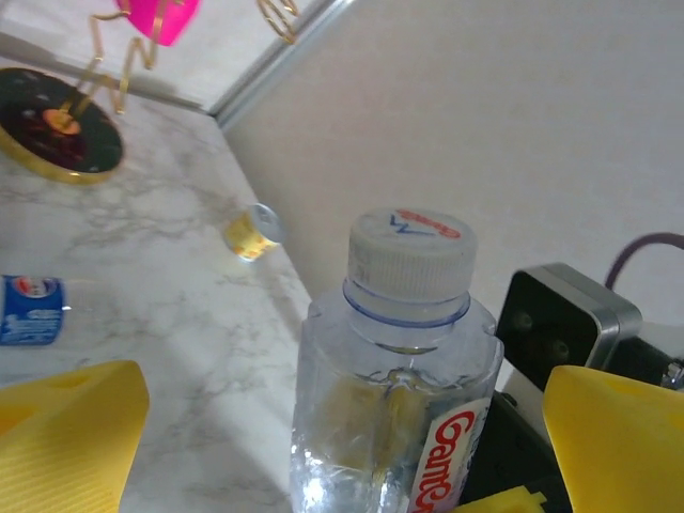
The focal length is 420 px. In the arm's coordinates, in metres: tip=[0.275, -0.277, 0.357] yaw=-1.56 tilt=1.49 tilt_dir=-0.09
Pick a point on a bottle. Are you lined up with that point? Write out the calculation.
Bottle: at (395, 364)
Where the gripper would land if lowered straight down: below the picture
Error right in the picture ≈ 0.013 m
Error up in the picture ≈ 0.011 m
Picture right, in the arm's axes = (cos(yaw), sin(yaw)) = (cos(-1.56), sin(-1.56)) = (0.011, -1.000)
Picture up, in the arm's axes = (-sin(yaw), cos(yaw)) = (1.000, 0.011)
Move = error right · picture right + error up · picture up = 0.013 · (0.011, -1.000) + 0.011 · (1.000, 0.011) = (0.011, -0.013) m
Target = tip + move = (0.275, -0.277) + (0.011, -0.013) = (0.286, -0.290) m
Distance to move = √(0.011² + (-0.013)²) = 0.017 m
Lined up (within 0.02 m)? 0.017 < 0.02, so yes
